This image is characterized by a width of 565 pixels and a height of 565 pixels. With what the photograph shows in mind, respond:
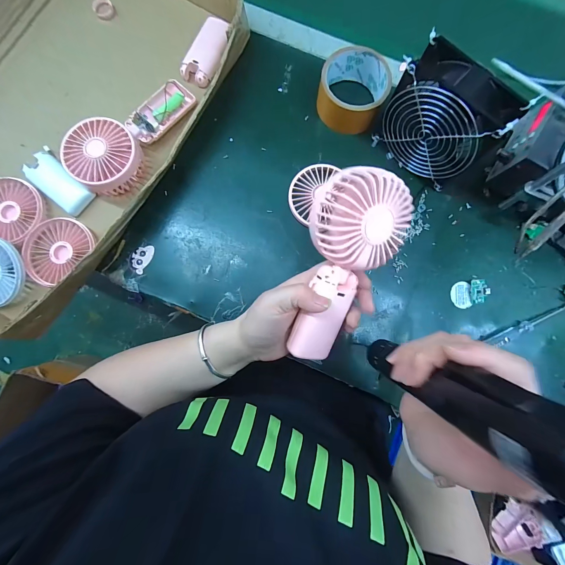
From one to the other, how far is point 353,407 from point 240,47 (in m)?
0.500

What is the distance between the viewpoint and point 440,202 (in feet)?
1.195

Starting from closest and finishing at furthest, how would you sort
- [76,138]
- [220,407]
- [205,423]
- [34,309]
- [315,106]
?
1. [205,423]
2. [220,407]
3. [34,309]
4. [76,138]
5. [315,106]

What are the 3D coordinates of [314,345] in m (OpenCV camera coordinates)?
(0.032, 0.063, 0.265)

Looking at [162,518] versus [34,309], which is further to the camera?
[34,309]

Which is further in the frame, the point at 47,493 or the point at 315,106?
the point at 315,106

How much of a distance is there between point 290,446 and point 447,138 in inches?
14.02

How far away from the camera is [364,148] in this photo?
1.232 ft

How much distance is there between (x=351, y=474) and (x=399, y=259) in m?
0.253

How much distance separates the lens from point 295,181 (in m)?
0.359

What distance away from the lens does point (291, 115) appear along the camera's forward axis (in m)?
0.379

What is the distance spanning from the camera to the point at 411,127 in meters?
0.316

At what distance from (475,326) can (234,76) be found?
47.3 centimetres

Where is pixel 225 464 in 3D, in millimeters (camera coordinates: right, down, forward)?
(-43, 138, 203)

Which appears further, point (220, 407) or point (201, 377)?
point (201, 377)

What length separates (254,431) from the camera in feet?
0.773

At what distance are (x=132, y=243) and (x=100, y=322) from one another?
2.765ft

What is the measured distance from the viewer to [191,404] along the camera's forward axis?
24.7cm

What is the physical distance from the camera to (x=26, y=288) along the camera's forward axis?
0.338 m

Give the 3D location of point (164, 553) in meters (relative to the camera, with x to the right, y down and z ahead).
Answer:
(-0.066, 0.151, 0.149)

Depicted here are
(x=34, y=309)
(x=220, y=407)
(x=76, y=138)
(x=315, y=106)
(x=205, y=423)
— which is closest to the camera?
(x=205, y=423)

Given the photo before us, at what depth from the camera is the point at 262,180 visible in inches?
14.49

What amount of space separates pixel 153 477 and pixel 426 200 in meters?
0.416
